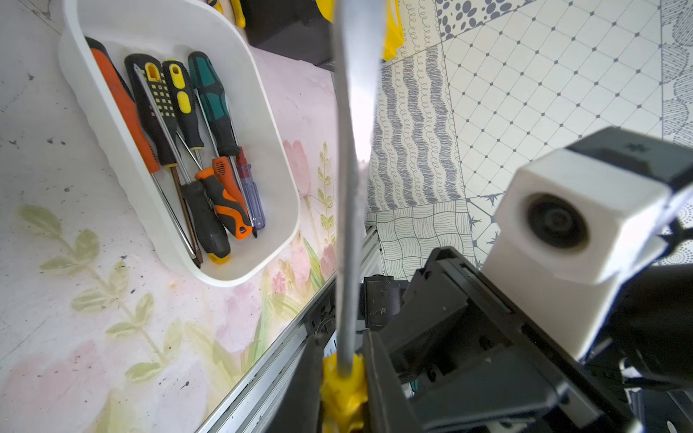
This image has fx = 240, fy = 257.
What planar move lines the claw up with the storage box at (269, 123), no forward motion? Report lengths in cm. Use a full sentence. Depth aside, aligning with the storage box at (269, 123) needs a move of 8.9 cm left and 4.2 cm up.
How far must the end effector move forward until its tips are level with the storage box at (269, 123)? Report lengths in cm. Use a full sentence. Along where the gripper points, the separation between its tips and the storage box at (269, 123) is 25.3 cm.
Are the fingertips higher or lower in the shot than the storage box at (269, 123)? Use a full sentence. In the shot, the fingertips appear lower than the storage box at (269, 123).
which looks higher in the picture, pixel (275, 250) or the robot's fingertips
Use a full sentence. Pixel (275, 250) is higher in the picture.
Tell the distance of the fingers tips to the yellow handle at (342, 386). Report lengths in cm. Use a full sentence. The distance separating the yellow handle at (342, 386) from the fingertips is 2.8 cm.
